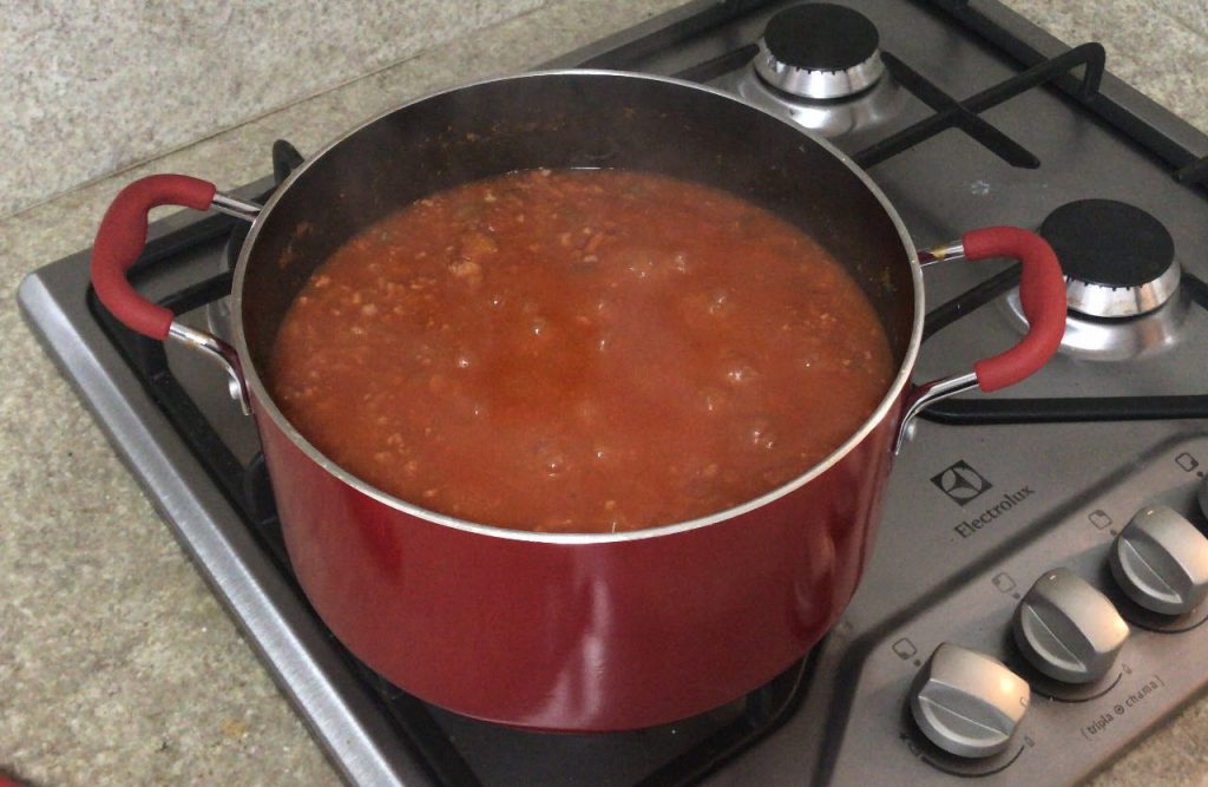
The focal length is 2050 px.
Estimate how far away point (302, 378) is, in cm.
84.4
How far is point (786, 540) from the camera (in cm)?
70.6
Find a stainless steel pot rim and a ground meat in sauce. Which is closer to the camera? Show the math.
Stainless steel pot rim: at (579, 538), depth ≈ 67.1 cm
Ground meat in sauce: at (579, 353), depth ≈ 84.1 cm
Comparison: 67.1 < 84.1
Closer: stainless steel pot rim
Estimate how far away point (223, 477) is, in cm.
86.3
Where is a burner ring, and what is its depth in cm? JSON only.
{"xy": [1113, 257], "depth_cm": 92.6}
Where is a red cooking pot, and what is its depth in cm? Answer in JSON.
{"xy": [577, 587], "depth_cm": 68.9}
